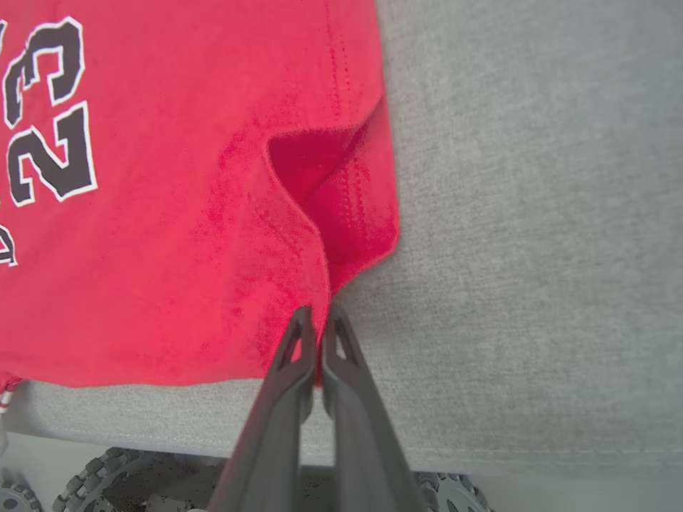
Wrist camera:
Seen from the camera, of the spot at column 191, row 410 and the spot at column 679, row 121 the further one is the spot at column 191, row 410.
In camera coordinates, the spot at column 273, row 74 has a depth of 4.7 inches.
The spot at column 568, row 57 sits 3.7 inches from the camera.
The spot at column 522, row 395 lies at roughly 4.0 inches from the camera.
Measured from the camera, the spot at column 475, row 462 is 4.2 inches away.
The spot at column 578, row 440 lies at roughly 3.8 inches from the camera.
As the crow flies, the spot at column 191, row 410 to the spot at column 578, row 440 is 5.9 inches.
